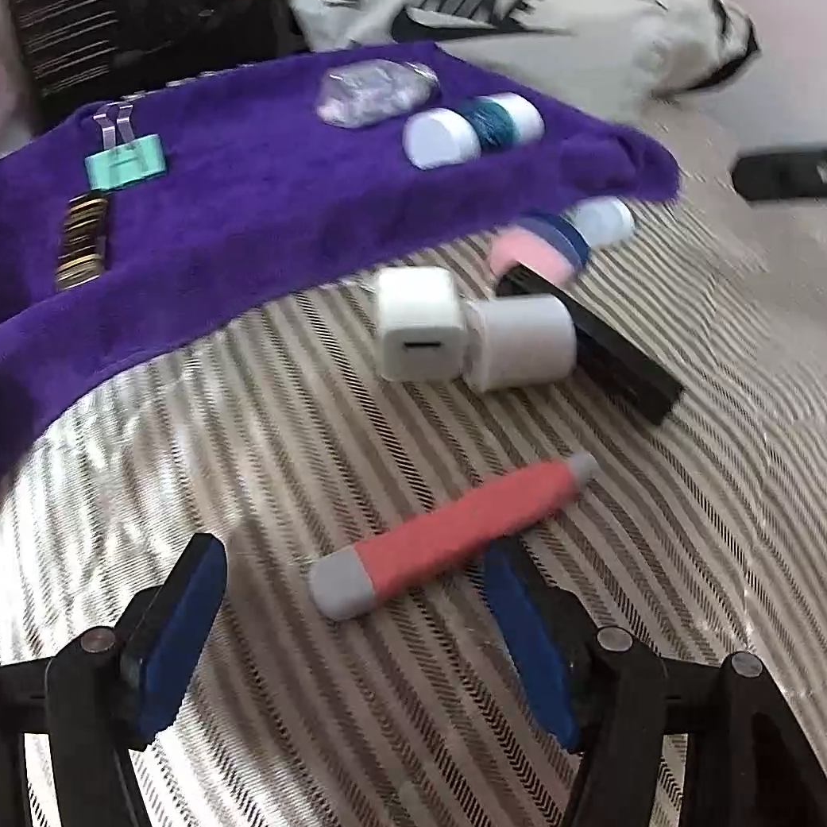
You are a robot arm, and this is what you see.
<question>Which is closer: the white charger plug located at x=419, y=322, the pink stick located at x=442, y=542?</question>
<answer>pink stick</answer>
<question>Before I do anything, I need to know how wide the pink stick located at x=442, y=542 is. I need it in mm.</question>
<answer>15</answer>
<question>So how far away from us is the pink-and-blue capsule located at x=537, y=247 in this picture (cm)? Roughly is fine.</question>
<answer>17</answer>
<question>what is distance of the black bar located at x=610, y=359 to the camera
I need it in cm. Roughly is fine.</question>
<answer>14</answer>
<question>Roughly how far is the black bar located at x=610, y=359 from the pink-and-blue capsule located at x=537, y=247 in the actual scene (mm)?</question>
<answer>58</answer>
